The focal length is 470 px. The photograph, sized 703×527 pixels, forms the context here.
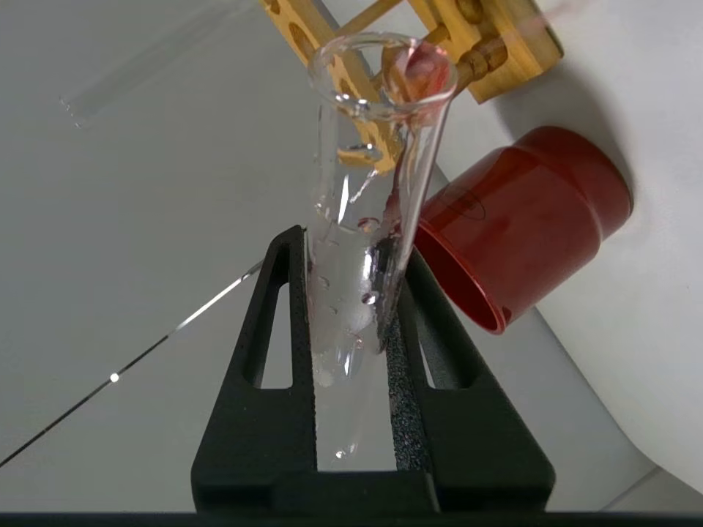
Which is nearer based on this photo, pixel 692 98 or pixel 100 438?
pixel 692 98

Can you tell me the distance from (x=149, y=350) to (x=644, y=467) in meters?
0.51

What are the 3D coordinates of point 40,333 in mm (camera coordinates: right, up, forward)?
(-289, -65, 409)

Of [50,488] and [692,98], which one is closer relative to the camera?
[692,98]

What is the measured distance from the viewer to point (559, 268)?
0.24 meters

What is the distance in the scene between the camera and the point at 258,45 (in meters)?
0.40

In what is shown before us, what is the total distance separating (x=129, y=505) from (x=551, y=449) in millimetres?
424

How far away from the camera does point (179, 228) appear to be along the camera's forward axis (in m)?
0.42

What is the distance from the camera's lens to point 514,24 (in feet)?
0.70

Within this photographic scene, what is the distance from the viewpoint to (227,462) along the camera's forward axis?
6.8cm

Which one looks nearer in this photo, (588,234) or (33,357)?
(588,234)

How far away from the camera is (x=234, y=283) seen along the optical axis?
1.415ft

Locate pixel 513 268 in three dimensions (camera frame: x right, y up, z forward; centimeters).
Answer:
(7.6, -0.2, 23.3)

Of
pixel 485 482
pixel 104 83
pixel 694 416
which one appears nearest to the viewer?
pixel 485 482

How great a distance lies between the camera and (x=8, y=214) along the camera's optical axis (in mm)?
390

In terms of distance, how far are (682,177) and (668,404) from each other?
235 mm

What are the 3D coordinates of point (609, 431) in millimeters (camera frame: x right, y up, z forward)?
(260, -170, 507)

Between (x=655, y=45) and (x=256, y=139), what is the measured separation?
30.6 cm

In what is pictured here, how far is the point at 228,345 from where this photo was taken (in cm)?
44.0

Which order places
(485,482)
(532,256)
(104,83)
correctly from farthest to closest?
(104,83) > (532,256) > (485,482)

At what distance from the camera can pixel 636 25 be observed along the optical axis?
181mm

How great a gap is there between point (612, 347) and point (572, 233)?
195 millimetres

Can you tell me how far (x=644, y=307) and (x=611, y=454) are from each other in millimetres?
273
